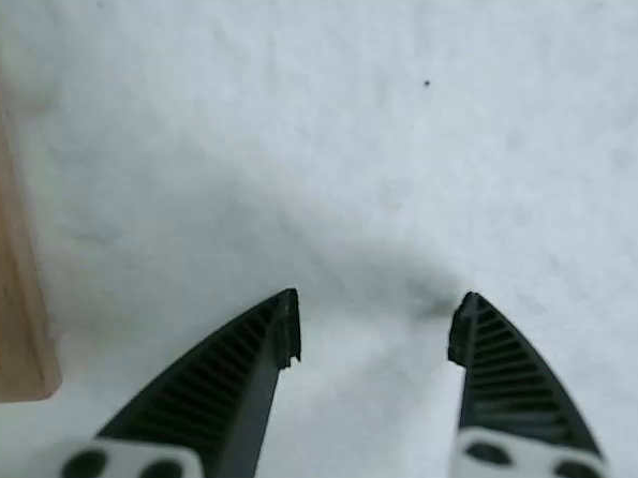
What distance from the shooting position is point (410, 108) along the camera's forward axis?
0.108 m

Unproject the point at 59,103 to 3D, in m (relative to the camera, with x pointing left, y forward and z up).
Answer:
(0.057, 0.108, 0.030)

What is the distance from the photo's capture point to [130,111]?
0.108 meters

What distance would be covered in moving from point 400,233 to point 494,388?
0.139 ft

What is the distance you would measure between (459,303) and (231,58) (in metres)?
0.080

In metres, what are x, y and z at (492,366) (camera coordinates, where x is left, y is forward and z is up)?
(-0.034, 0.094, -0.025)

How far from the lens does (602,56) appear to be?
0.344ft

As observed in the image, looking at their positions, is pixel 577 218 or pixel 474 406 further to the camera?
pixel 577 218

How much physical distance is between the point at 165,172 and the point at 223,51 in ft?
0.098

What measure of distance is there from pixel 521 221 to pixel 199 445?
86 mm

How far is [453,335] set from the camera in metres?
0.113

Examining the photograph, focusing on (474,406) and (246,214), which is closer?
(474,406)

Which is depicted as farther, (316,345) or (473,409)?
(316,345)

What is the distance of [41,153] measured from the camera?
0.111 meters

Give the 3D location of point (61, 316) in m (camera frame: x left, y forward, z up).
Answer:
(0.065, 0.123, -0.020)

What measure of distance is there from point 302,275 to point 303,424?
0.044 metres

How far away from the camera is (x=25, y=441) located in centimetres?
13.5

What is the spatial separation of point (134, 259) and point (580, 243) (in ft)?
0.357

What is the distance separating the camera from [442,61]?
4.14 inches

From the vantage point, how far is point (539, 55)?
105 millimetres

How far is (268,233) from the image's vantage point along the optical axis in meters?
0.117
